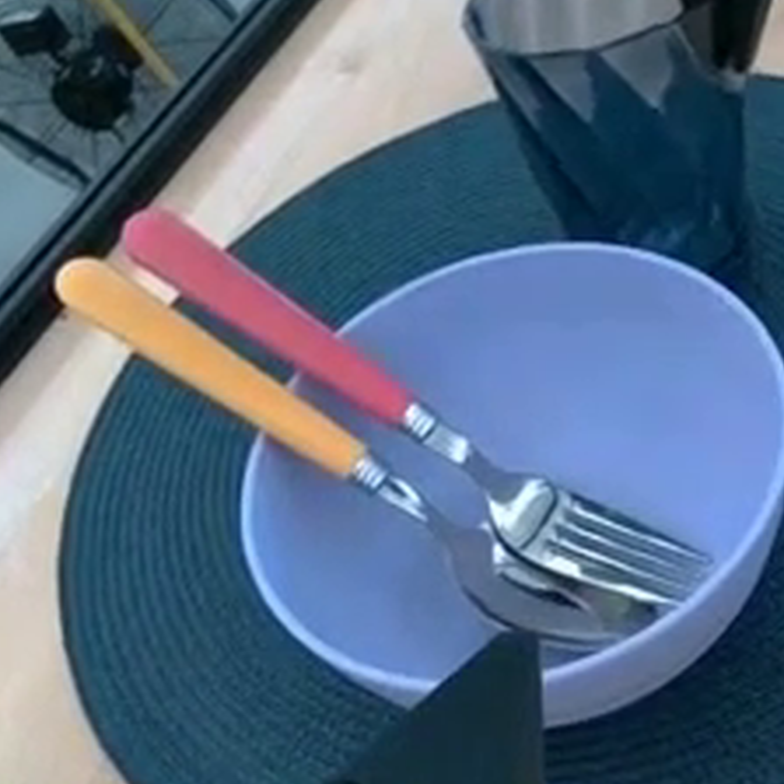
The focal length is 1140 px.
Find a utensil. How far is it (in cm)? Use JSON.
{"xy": [572, 533], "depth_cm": 31.5}
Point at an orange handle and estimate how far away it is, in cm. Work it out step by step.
Location: (99, 295)
Edge pixels: (64, 271), (355, 465)
Span in the image = √((355 - 64)² + (465 - 271)²) = 350 px
Real span ≈ 9.1 cm
Distance = focal length · real span / span in the image = 1140 · 9.1 / 350 = 29.6 cm
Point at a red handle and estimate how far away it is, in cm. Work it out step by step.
Location: (169, 246)
Edge pixels: (128, 220), (405, 412)
Span in the image = √((405 - 128)² + (412 - 220)²) = 337 px
Real span ≈ 9.2 cm
Distance = focal length · real span / span in the image = 1140 · 9.2 / 337 = 31.1 cm
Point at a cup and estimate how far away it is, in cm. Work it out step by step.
Location: (621, 96)
Edge pixels: (525, 159), (719, 69)
Span in the image = √((719 - 525)² + (159 - 69)²) = 214 px
Real span ≈ 6.7 cm
Distance = focal length · real span / span in the image = 1140 · 6.7 / 214 = 35.7 cm
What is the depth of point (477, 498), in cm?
32.5
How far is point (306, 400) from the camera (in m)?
0.32
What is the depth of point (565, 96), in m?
0.34
